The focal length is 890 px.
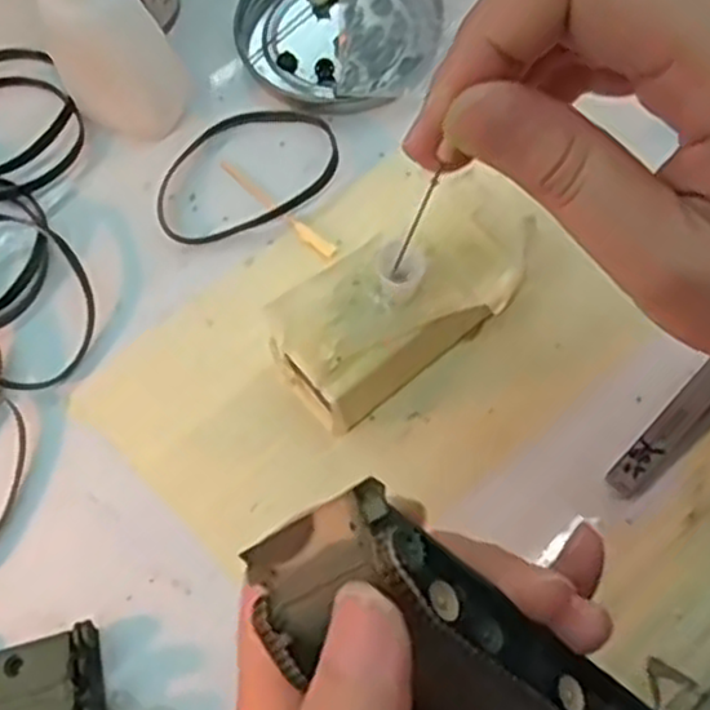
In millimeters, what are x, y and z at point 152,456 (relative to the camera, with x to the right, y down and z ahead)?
(-65, 32, 286)

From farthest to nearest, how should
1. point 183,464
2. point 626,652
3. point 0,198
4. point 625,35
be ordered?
point 0,198 → point 183,464 → point 626,652 → point 625,35

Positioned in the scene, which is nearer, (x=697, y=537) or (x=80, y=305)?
(x=697, y=537)

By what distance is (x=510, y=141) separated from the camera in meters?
0.178

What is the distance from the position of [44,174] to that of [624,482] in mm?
232

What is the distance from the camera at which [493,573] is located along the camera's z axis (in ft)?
0.615

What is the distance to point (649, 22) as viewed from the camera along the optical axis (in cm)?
16.1

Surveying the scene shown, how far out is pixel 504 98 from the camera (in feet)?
0.572

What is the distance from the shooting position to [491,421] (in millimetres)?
285

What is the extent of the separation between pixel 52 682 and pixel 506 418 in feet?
0.505

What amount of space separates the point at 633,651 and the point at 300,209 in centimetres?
17.9

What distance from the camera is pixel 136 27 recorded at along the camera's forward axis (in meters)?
0.300

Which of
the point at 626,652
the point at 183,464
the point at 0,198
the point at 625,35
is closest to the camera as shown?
the point at 625,35

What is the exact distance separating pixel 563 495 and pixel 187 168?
0.581 feet

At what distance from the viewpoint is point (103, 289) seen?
0.310 meters

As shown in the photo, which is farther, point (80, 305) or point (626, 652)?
point (80, 305)

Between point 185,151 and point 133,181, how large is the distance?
0.073ft

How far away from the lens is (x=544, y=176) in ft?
0.593

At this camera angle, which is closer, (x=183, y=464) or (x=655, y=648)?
(x=655, y=648)

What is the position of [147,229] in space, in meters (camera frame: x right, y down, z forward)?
(-0.074, -0.045, 0.318)

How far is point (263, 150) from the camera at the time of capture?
0.329 metres

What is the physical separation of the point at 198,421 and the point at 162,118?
0.117 meters

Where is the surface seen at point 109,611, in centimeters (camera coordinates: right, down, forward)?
(-7.4, 7.7, 27.2)
